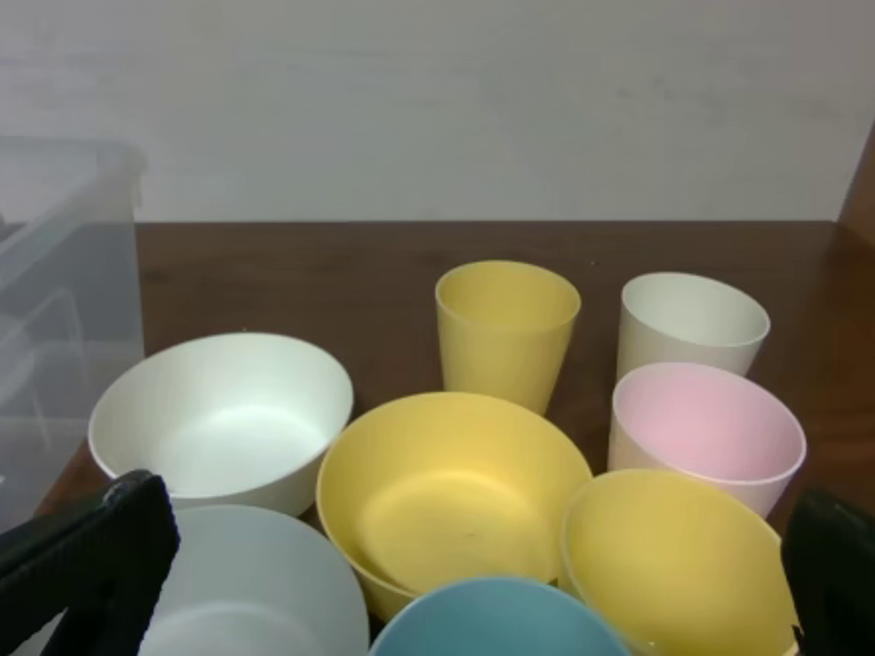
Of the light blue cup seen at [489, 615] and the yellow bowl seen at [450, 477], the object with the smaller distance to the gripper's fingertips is the light blue cup.
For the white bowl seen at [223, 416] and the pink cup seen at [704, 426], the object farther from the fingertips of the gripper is the white bowl.
